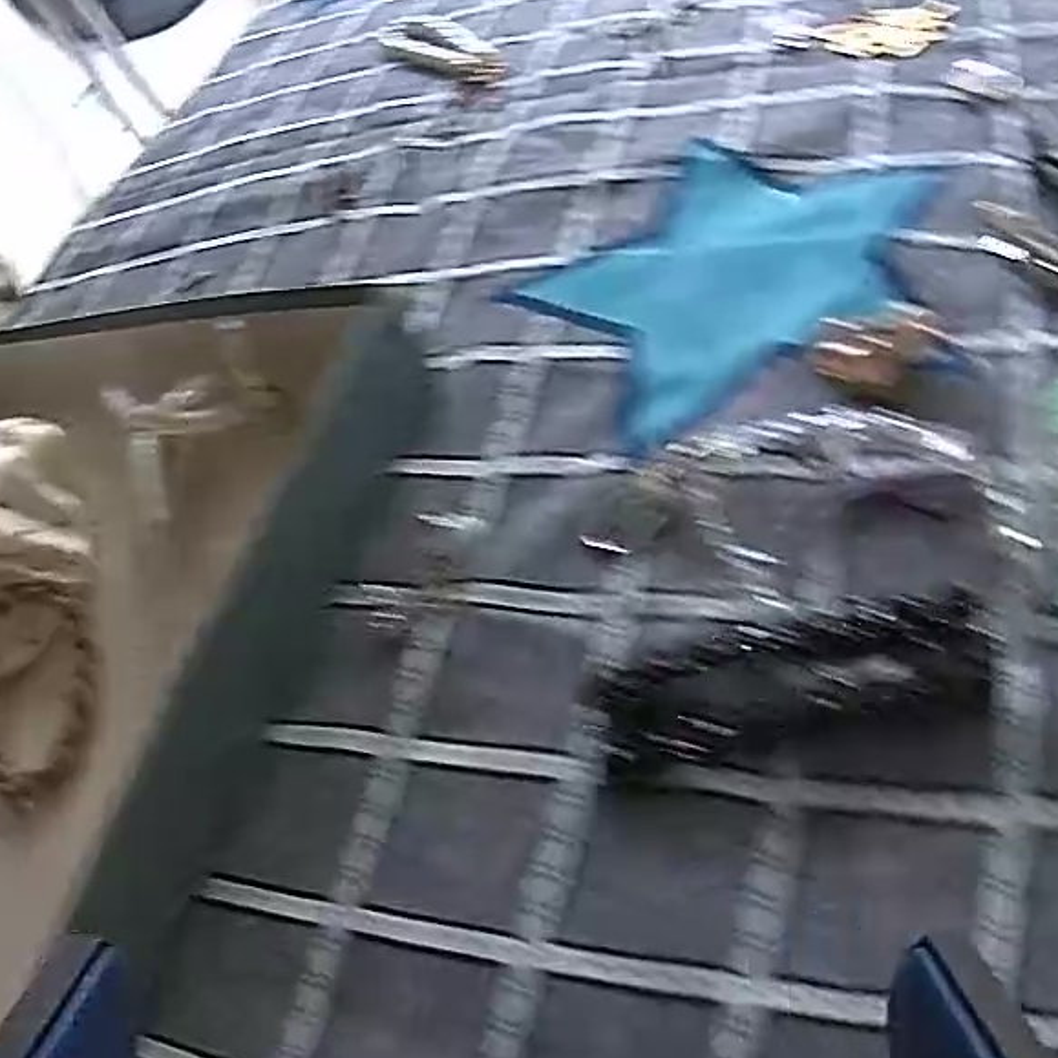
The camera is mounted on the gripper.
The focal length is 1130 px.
<question>If you counted objects on each side of the photo's vertical midline, which side's count, left or right, would include the black beaded hair clip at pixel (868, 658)?
a) left b) right</question>
<answer>b</answer>
<question>As a diptych made by cutting this image in two, which panel shows the black beaded hair clip, left or right?
a) left b) right</question>
<answer>b</answer>
